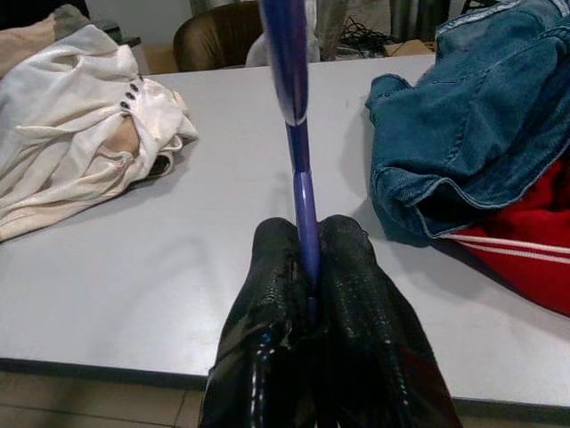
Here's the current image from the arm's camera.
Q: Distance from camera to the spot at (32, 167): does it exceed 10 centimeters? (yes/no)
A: Yes
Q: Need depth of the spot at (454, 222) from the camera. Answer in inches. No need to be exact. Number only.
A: 10
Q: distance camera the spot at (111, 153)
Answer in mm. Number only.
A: 327
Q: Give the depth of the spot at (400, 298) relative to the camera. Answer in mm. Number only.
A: 67
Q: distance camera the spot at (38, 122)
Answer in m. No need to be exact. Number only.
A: 0.32
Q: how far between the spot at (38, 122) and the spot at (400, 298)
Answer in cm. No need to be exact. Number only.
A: 36
